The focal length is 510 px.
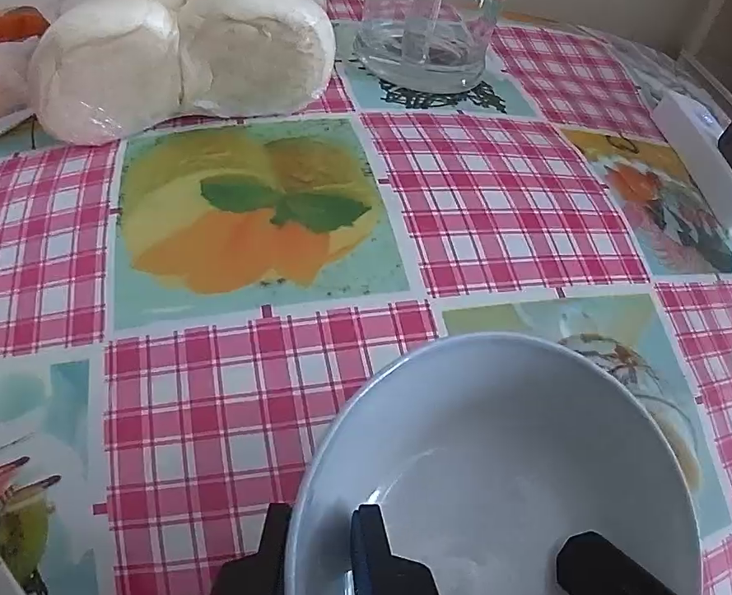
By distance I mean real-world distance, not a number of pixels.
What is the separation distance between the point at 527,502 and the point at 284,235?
13.6cm

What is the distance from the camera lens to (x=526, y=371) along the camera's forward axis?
136 millimetres

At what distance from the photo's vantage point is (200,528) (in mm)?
138

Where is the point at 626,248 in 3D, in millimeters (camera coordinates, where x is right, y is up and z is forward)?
(134, 30, 237)

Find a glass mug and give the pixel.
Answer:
[433,11]

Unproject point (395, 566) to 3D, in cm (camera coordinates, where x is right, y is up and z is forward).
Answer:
(0.7, -5.2, 8.9)

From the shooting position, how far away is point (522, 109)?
0.300 metres

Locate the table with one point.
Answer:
[186, 431]

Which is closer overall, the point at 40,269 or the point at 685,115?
the point at 40,269

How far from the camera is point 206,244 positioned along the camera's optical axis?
196 mm

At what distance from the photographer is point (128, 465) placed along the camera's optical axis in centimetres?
14.5

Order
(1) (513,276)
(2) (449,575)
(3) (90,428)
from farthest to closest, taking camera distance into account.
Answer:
(1) (513,276) > (3) (90,428) > (2) (449,575)

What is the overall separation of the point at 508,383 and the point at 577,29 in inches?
16.73

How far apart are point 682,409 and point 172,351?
21.4cm

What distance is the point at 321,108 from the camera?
26.4cm

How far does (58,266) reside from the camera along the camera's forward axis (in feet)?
0.597

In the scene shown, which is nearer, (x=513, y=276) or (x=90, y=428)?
(x=90, y=428)

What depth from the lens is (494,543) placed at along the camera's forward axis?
0.134m

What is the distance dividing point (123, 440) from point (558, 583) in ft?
0.486

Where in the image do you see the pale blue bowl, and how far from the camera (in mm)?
[499, 456], 140 mm

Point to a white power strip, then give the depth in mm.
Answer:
(713, 160), 283 mm
